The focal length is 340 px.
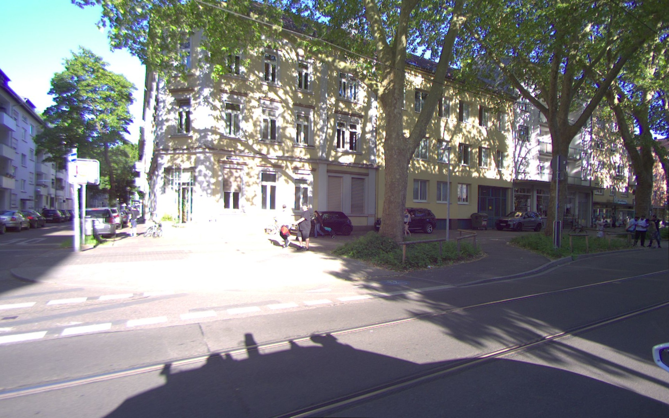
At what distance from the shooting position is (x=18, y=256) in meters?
10.2

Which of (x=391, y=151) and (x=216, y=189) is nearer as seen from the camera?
(x=391, y=151)

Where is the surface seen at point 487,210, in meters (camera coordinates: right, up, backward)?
(14.46, 0.09, -33.05)

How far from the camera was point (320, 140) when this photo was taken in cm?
2328

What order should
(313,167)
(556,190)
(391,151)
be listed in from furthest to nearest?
(313,167) > (556,190) > (391,151)

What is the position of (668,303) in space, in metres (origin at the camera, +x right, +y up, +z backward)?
(5.74, -1.53, -5.95)

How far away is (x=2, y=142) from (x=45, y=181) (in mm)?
19030

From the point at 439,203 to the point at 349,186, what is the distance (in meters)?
8.94

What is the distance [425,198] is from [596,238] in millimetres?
11955

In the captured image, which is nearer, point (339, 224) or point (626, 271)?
point (626, 271)

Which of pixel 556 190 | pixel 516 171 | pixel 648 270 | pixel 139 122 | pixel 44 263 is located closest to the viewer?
pixel 44 263

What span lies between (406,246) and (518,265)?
3298mm

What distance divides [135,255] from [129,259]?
90cm

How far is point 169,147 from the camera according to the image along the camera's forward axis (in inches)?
782

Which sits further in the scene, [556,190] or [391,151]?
[556,190]

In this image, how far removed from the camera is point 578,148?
4175 cm

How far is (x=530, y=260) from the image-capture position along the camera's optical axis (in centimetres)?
1080

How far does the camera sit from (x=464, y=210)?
1211 inches

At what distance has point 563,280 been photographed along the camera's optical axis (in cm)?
787

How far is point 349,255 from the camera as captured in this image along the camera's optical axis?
11.3 meters

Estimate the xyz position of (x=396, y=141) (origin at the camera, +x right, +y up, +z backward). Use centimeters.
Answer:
(223, 254, -1288)

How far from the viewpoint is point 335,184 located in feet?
79.5

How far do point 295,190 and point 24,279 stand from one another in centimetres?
1855
